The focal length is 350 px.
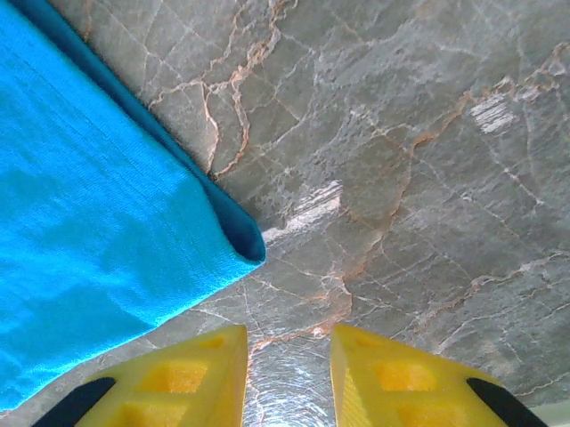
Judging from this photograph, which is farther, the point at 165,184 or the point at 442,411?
the point at 165,184

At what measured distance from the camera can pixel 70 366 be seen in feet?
0.526

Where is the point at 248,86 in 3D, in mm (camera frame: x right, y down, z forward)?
(-10, -31, 88)

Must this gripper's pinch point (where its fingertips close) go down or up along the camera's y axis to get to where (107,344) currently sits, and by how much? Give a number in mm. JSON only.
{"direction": "down", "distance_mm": 22}

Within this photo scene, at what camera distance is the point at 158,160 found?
0.099 metres

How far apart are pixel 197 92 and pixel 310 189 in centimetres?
4.0

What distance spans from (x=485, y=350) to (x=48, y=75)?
0.537 feet

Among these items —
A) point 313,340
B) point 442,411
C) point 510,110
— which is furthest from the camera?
point 313,340

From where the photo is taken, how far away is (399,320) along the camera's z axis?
0.404ft

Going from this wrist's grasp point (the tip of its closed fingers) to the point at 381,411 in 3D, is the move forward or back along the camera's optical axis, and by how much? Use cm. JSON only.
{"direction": "back", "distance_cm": 3.9}

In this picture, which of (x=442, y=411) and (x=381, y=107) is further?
(x=381, y=107)

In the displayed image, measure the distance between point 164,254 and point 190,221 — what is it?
0.061 ft

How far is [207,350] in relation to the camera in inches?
2.94

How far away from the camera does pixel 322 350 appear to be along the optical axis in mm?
137

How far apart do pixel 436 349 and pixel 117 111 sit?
132 millimetres

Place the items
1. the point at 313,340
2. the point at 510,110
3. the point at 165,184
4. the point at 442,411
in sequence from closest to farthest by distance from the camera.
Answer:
the point at 442,411, the point at 510,110, the point at 165,184, the point at 313,340

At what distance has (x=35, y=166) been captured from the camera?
0.351 ft

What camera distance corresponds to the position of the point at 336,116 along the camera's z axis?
0.088 m

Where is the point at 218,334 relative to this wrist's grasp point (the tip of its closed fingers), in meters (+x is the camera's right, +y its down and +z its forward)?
(-0.017, -0.006, -0.010)

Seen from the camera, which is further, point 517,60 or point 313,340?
point 313,340

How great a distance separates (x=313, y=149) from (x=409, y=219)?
1.37 inches

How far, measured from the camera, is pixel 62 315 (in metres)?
0.145

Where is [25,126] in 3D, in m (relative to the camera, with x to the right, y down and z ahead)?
(-0.076, -0.024, 0.100)

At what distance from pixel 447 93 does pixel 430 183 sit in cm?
2.4

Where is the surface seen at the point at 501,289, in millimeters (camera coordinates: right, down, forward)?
(68, 25, 110)

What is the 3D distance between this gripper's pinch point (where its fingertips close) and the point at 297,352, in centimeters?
5.2

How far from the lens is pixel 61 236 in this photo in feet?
0.393
